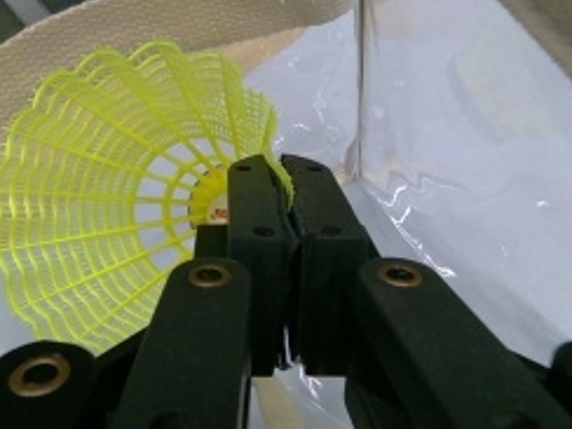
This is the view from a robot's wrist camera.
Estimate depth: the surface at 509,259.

About 258 mm

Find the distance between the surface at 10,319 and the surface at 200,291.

About 226 mm

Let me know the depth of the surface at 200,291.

About 72 mm

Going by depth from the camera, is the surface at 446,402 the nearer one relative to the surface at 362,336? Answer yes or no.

Yes

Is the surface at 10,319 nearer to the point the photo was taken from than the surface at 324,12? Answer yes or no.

No

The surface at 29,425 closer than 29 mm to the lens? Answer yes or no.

No

